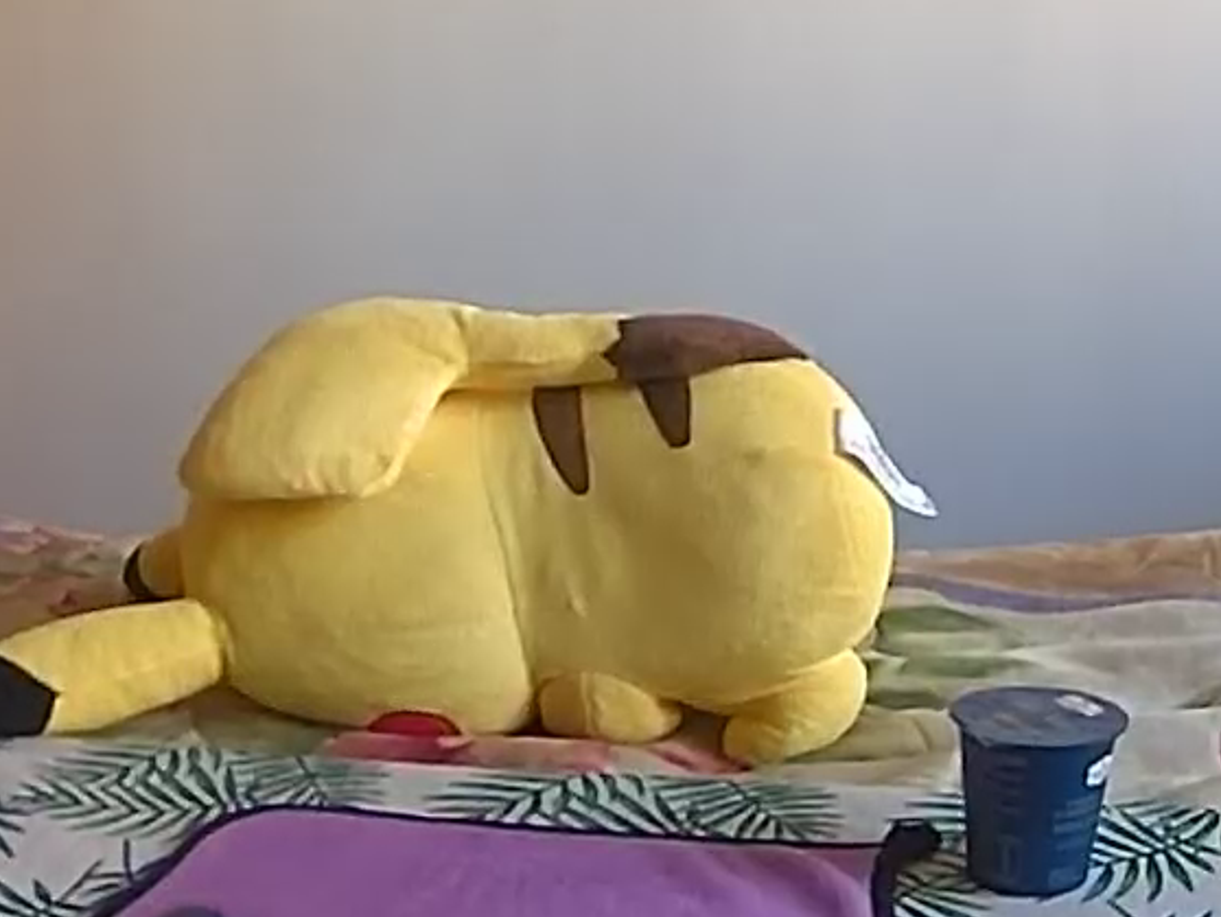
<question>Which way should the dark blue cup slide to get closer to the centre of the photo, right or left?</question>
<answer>left</answer>
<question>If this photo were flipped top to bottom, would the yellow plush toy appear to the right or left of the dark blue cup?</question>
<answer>left</answer>
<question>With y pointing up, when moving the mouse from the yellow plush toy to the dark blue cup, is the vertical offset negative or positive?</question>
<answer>negative</answer>
